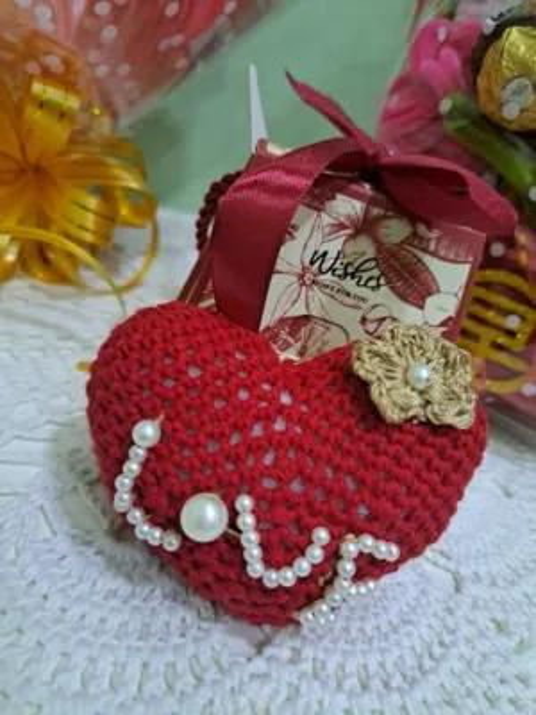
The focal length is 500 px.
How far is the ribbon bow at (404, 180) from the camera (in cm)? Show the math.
Endpoints: (289, 83), (509, 203)
True span ~ 9.0 cm
Span in the image = sqrt((509 - 289)**2 + (203 - 83)**2) = 251 px
Distance from the camera = focal length * true span / span in the image = 500 * 9.0 / 251 = 17.9 cm
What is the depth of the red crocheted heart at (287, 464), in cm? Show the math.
Endpoints: (91, 446), (485, 446)
True span ~ 13.2 cm
Span in the image = 485 - 91 = 394 px
Distance from the camera = focal length * true span / span in the image = 500 * 13.2 / 394 = 16.8 cm
